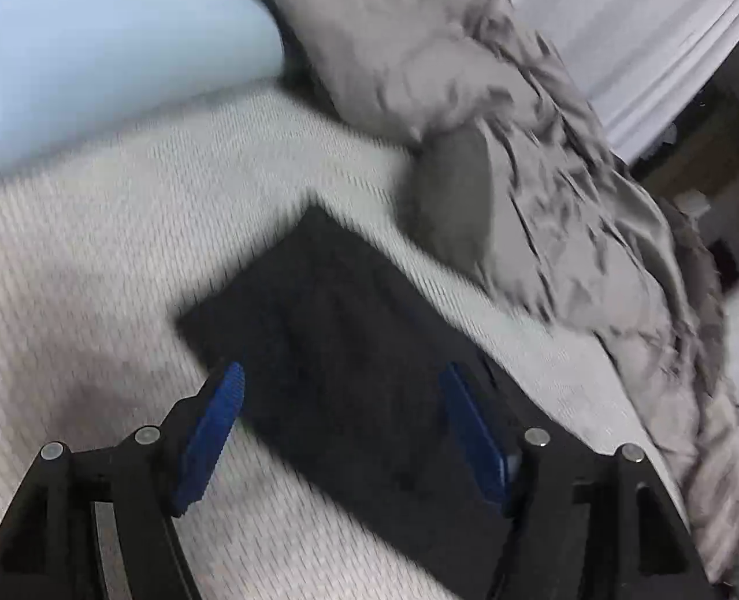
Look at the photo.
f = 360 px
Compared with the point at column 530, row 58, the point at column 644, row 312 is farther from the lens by 78 mm.
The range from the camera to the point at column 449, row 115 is 471 mm.
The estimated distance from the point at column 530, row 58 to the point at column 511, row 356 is 522 mm.
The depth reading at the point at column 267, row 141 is 375 mm.
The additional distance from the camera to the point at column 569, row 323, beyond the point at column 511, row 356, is 96 mm.
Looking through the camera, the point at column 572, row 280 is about 546 mm away.
